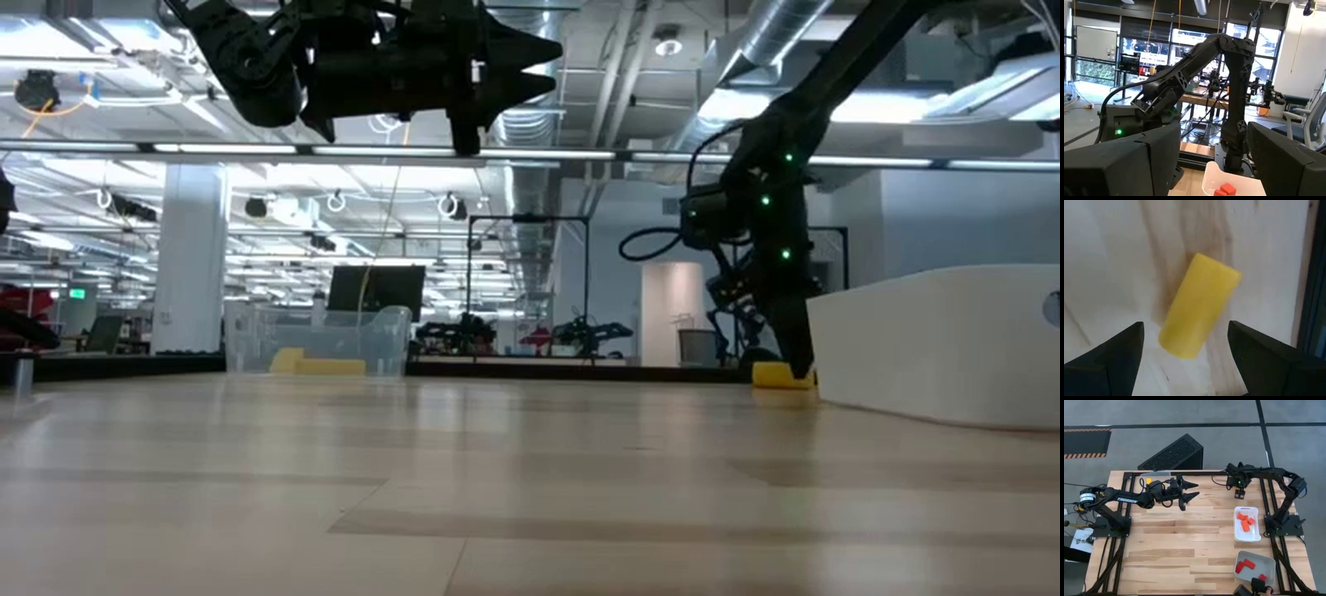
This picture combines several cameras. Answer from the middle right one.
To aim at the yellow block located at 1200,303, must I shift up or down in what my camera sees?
Up
